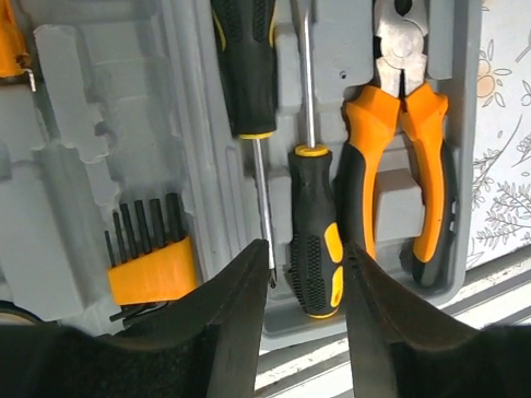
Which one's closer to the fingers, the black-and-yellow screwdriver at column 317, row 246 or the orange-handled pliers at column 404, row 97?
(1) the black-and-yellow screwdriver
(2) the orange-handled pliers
1
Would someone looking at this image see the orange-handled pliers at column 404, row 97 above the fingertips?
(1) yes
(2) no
1
